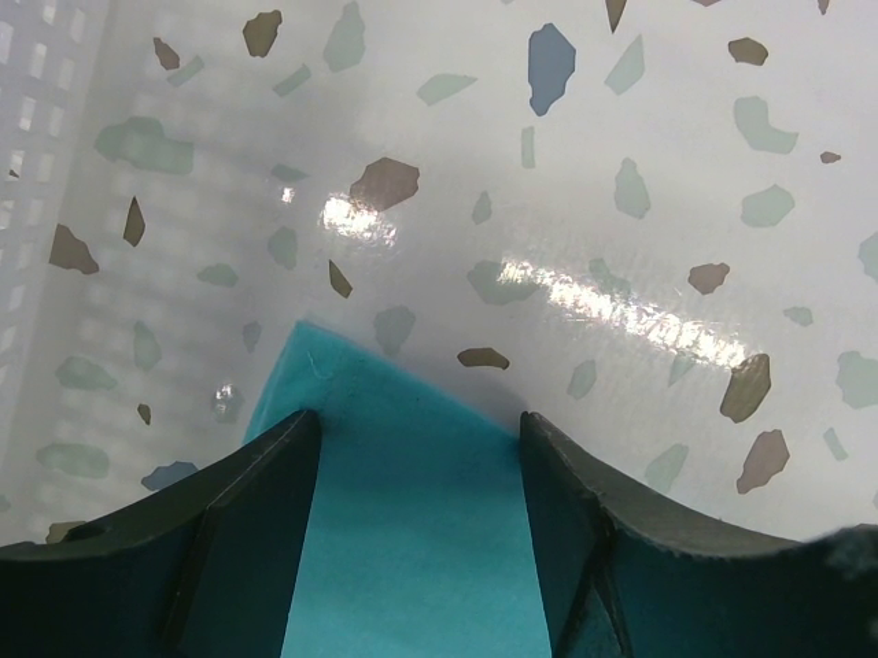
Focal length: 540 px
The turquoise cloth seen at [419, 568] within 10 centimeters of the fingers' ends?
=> Yes
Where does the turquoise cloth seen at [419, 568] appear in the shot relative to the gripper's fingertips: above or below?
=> Below
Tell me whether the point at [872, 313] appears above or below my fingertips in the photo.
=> Above
